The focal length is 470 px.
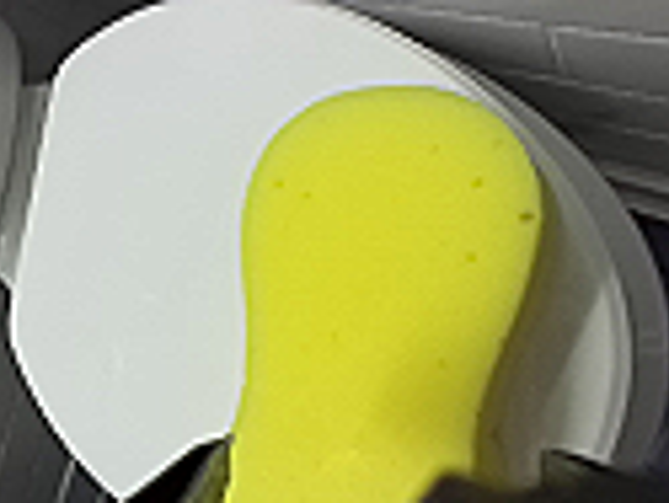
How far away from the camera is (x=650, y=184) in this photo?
0.47 metres

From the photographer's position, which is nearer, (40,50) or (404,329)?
(404,329)

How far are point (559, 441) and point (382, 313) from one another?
0.284 ft

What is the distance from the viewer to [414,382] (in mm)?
184

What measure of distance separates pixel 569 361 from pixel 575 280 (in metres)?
0.03

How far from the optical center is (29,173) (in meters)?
0.41

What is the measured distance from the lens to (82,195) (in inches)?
14.59

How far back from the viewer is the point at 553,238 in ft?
0.64

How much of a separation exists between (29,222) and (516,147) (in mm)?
413

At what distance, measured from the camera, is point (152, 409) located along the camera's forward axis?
324 millimetres

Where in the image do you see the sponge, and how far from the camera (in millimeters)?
(388, 280), 196 millimeters

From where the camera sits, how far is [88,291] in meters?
0.36

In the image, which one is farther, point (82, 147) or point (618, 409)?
point (82, 147)

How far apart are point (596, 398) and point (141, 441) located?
11.50 inches

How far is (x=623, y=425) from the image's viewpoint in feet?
0.65

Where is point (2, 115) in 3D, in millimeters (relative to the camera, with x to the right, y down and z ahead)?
(-293, -121, 393)

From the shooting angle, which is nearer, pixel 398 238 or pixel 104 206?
pixel 398 238

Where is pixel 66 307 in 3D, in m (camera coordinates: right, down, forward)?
(-0.222, 0.047, 0.372)

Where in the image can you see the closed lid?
[136, 270]
